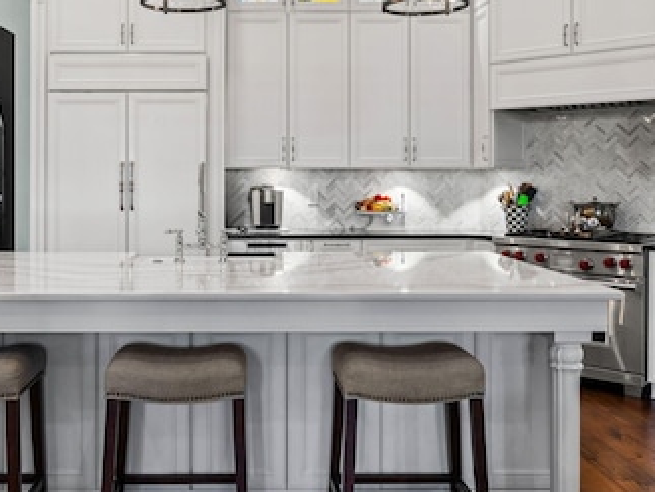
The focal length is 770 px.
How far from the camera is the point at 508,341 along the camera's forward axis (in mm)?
2932

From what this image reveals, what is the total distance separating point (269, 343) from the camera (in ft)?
9.32

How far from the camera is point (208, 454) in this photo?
2849mm

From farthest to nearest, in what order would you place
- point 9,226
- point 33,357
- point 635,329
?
point 9,226, point 635,329, point 33,357

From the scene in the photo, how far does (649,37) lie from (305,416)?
312 cm

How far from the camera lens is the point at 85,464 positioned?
281cm

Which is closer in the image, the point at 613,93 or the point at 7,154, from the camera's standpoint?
the point at 613,93

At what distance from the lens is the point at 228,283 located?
2625mm

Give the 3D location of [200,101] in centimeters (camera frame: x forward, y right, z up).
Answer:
(489, -83, 94)

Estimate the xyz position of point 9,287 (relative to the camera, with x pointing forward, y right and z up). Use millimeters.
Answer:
(2473, -1061, -139)

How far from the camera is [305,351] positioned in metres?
2.86

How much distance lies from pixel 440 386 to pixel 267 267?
2.91 feet

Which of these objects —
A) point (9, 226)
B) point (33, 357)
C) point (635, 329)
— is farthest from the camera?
point (9, 226)

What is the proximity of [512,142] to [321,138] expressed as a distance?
51.4 inches

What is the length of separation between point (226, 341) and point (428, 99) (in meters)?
3.05

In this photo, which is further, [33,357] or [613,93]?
[613,93]

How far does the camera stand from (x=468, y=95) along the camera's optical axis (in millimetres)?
5373

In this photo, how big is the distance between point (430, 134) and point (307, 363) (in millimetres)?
2893

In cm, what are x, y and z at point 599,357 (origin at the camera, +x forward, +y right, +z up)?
(481, 159, -65)

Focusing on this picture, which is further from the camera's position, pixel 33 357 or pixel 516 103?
pixel 516 103

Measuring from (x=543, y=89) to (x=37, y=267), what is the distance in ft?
11.0

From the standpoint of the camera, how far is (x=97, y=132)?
190 inches

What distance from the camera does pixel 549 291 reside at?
101 inches
